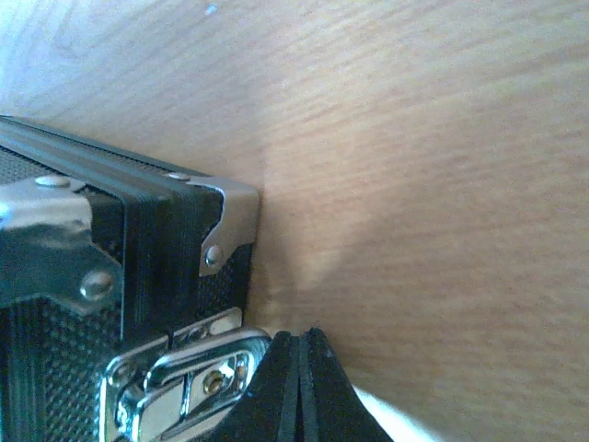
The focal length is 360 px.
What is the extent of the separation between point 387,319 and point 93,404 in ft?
0.209

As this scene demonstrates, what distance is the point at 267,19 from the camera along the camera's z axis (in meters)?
0.092

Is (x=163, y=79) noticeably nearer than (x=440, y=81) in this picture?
No

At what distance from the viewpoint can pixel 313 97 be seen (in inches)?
3.40

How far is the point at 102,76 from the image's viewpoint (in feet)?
0.464

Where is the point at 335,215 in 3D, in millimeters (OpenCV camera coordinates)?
(10, -1, 87)

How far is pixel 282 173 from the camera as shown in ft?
0.311

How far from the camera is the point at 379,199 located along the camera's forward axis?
0.080m

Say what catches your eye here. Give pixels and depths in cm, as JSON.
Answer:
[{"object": "chrome latch", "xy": [185, 378], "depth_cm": 7.7}]

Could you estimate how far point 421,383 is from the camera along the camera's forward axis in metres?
0.079

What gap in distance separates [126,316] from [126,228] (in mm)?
18

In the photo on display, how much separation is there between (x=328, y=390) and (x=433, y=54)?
6.5cm

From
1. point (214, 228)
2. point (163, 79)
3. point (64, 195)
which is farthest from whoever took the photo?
point (163, 79)

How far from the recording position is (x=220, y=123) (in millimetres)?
106

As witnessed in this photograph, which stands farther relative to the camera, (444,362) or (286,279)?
(286,279)

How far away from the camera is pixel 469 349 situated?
0.238ft

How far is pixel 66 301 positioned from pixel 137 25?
0.341ft

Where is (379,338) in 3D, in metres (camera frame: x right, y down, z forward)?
(0.020, 0.028, 0.084)
